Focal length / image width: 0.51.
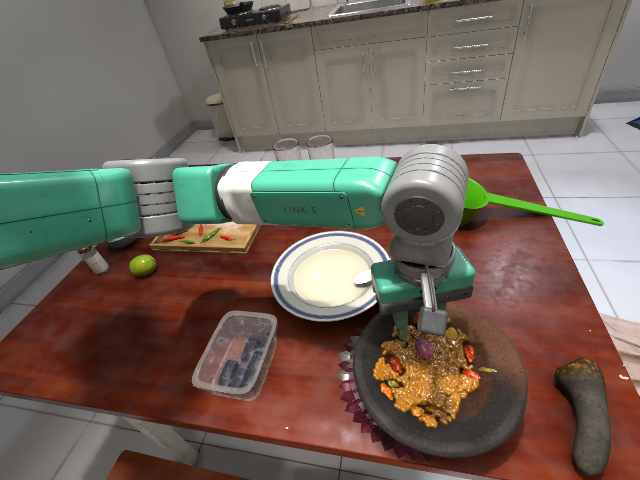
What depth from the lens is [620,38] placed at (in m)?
2.401

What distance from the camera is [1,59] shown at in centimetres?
187.0

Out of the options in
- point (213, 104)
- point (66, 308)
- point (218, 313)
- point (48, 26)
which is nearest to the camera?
point (218, 313)

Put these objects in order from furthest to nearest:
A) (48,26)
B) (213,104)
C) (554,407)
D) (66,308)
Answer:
(213,104) > (48,26) > (66,308) > (554,407)

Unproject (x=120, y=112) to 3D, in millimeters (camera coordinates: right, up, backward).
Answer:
(-1562, 999, -2650)

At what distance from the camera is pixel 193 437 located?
48.26 inches

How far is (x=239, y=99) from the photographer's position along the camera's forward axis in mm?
2664

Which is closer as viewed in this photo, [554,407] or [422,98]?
[554,407]

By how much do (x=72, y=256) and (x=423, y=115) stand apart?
257.5cm

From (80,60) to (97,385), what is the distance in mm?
2603

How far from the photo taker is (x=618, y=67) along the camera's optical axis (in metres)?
2.514

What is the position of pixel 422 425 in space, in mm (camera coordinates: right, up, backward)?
(126, -227, -415)

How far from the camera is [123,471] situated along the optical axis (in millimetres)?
756

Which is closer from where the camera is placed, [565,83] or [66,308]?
[66,308]

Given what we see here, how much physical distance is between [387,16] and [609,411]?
2315 mm

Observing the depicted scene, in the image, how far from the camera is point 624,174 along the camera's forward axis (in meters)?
1.978

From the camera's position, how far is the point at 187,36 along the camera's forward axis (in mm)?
2976

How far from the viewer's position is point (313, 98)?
2534 millimetres

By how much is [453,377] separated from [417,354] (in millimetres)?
55

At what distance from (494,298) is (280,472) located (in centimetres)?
93.4

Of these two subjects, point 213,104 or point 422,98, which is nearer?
point 422,98

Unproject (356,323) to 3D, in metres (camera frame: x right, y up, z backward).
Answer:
(0.065, -0.149, -0.602)

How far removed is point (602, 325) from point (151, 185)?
2.252 ft
